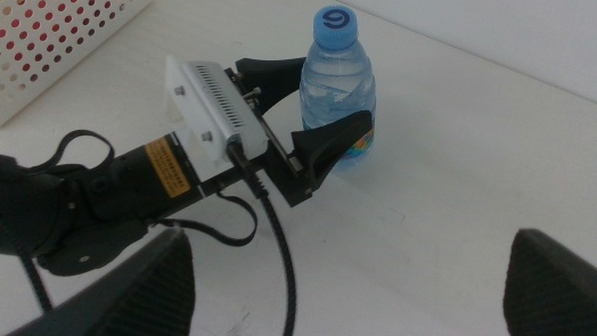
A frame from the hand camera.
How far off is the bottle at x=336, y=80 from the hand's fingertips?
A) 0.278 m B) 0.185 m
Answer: A) 0.278 m
